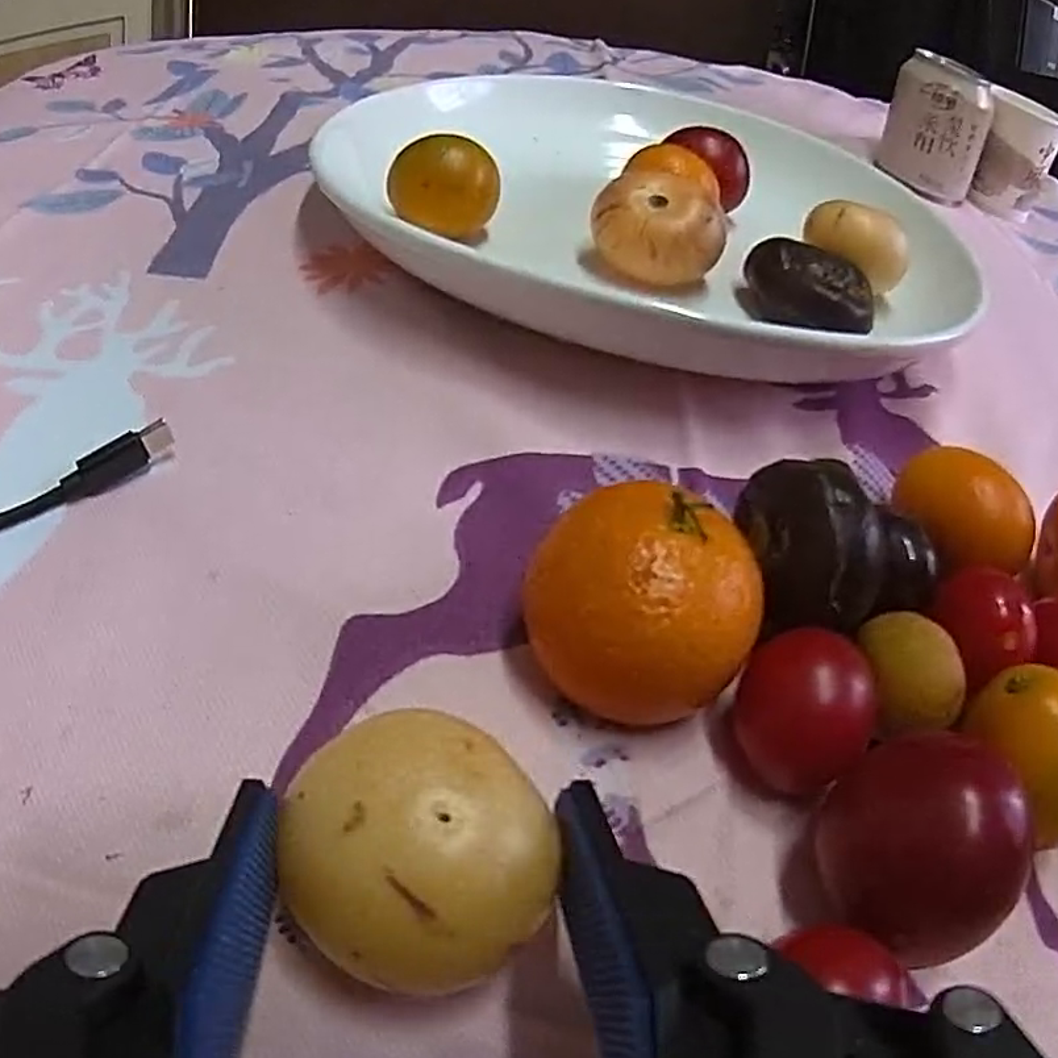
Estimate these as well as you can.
1. If this photo were rotated 180 degrees, would the small red tomato at (x=808, y=698) end up left of centre?
yes
2. If the robot visits the pale yellow round fruit at (x=413, y=834) first and then the small red tomato at (x=808, y=698), which way does it travel between them, left or right?
right
3. For someone standing across from the camera and looking straight back at it, is the pale yellow round fruit at (x=413, y=834) to the left or right of the tan-orange fruit at (x=640, y=598)?
right
